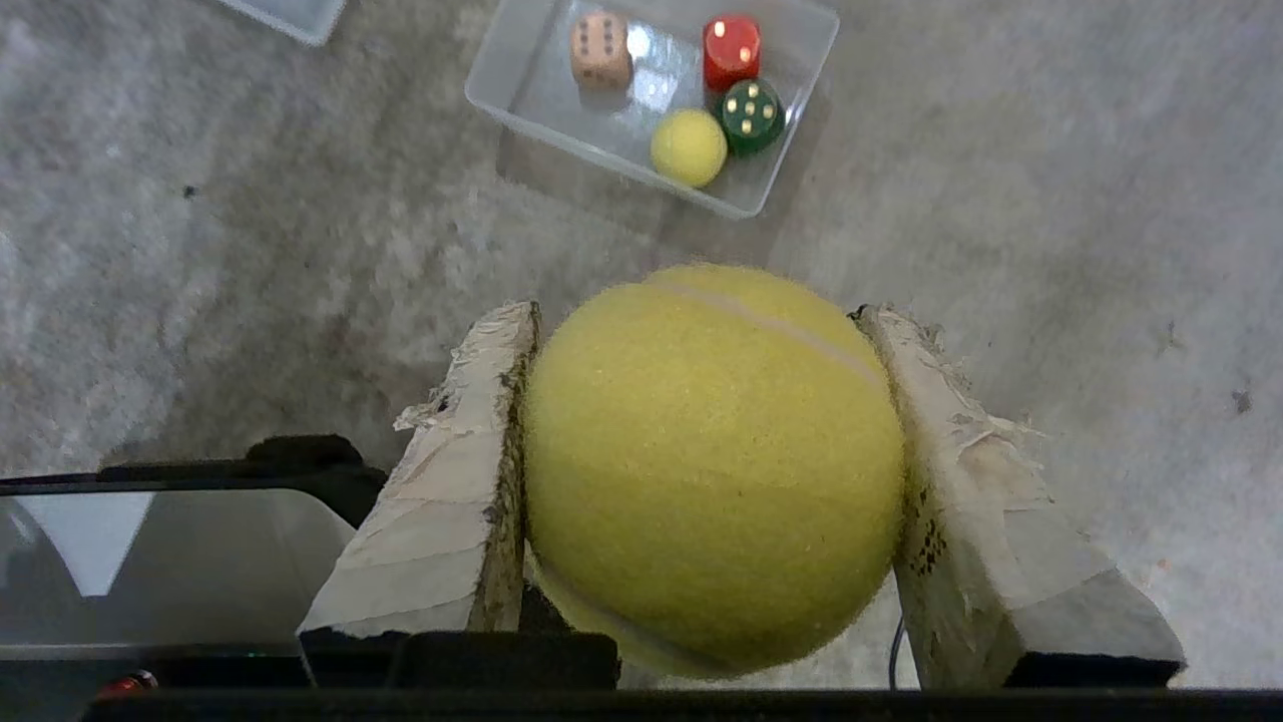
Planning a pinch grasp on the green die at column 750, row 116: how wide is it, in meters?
0.050 meters
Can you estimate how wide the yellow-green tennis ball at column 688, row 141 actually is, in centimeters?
6.2 centimeters
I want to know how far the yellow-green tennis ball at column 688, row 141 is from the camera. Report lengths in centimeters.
52.7 centimeters
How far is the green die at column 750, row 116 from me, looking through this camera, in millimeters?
530 millimeters
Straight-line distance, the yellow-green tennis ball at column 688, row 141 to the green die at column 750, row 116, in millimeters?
56 millimeters
